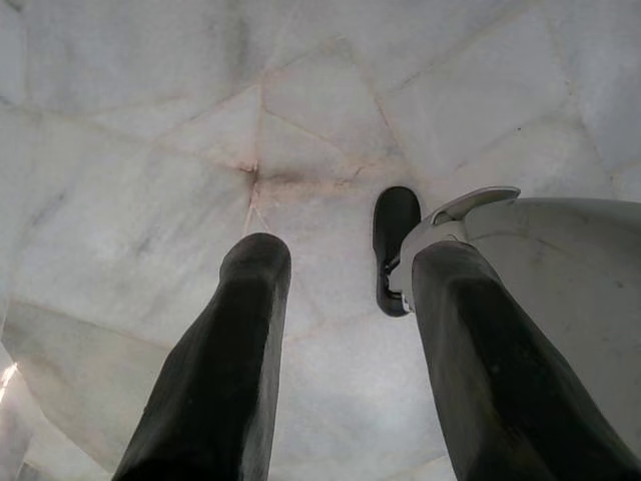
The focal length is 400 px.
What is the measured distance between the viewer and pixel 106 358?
67.0 centimetres

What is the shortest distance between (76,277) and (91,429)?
0.885 ft

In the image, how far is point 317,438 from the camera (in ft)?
2.16

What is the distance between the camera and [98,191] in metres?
0.64

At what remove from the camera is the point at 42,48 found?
2.012 ft

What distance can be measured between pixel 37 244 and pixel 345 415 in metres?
0.57

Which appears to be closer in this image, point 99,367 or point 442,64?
point 442,64

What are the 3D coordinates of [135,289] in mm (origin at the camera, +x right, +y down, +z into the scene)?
(-301, 76, 649)

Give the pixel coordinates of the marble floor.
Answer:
(151,131)

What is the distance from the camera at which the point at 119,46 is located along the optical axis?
0.60 meters

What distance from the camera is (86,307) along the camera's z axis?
66.3cm

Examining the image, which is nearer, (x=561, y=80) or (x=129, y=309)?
(x=561, y=80)

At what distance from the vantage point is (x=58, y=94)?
24.42 inches

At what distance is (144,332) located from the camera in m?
0.66

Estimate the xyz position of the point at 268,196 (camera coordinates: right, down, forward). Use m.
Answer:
(-0.081, -0.068, 0.611)

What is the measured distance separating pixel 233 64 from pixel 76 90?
251 mm

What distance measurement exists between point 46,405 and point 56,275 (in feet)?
0.77

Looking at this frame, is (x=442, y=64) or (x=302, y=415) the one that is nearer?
(x=442, y=64)
